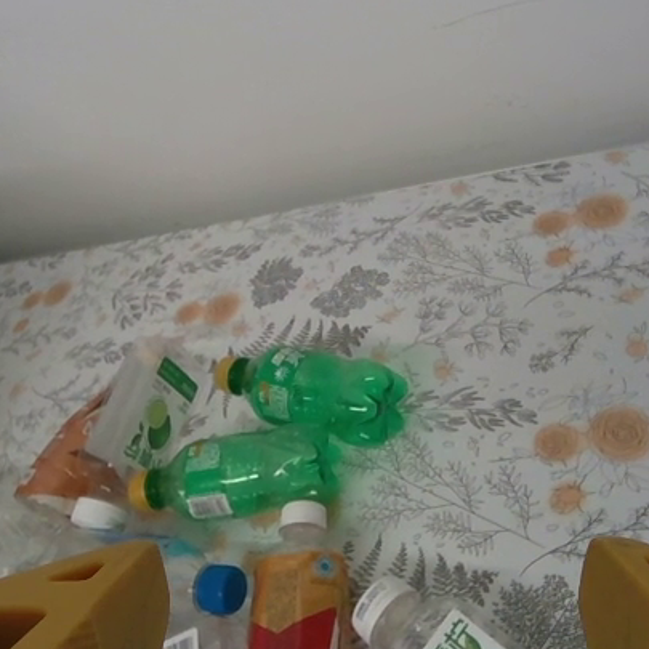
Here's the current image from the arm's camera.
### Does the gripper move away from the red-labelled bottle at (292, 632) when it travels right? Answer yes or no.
Yes

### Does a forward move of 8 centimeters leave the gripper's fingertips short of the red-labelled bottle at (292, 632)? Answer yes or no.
Yes

